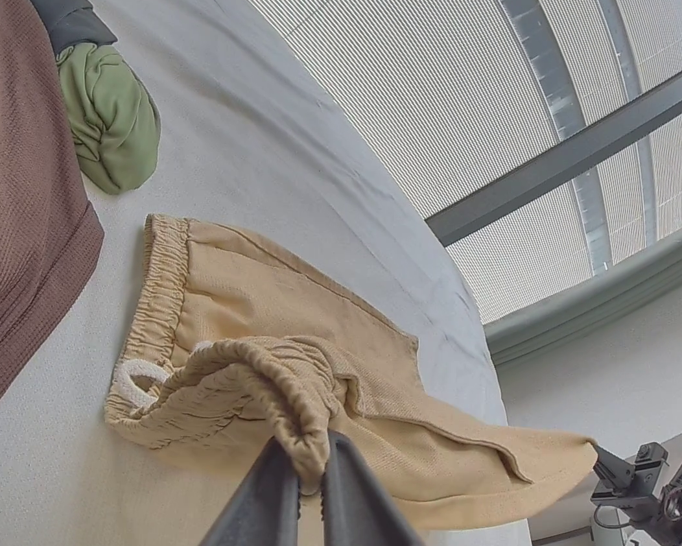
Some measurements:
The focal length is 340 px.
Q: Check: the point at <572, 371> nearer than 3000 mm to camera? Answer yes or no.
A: Yes
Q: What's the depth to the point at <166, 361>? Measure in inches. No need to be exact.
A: Roughly 7 in
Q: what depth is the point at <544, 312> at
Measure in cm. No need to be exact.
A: Roughly 169 cm
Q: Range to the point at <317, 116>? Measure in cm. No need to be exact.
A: Roughly 76 cm
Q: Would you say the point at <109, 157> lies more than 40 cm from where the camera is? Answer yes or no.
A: No
